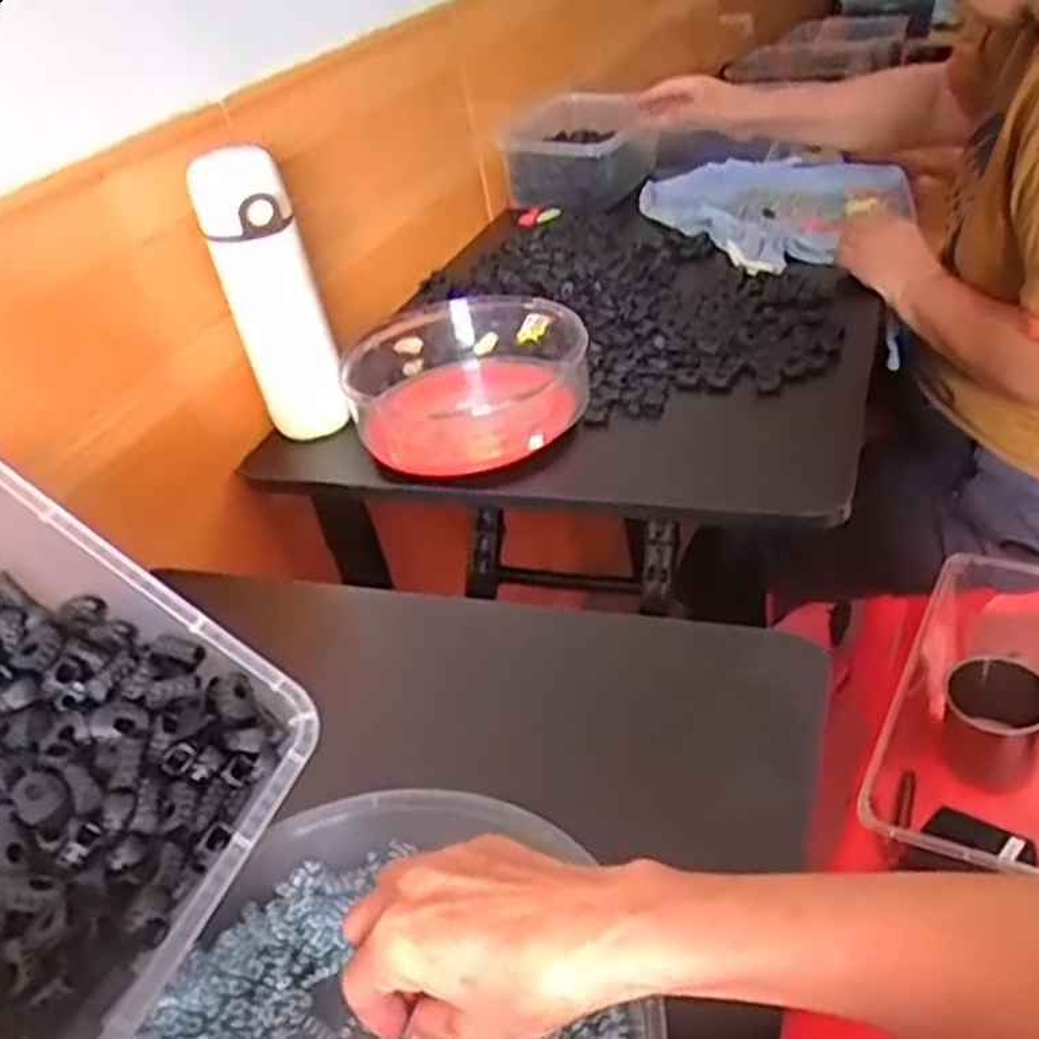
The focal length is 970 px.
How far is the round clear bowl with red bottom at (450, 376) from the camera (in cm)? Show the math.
Endpoints: (340, 383), (590, 383)
Real span ≈ 21.1 cm
Span in the image = 590 − 340 = 250 px
Distance = focal length × real span / span in the image = 970 × 21.1 / 250 = 81.9 cm
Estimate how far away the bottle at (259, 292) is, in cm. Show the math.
Endpoints: (223, 146), (326, 437)
Real span ≈ 24.1 cm
Span in the image = √((326 − 223)² + (437 − 146)²) = 309 px
Distance = focal length × real span / span in the image = 970 × 24.1 / 309 = 75.7 cm
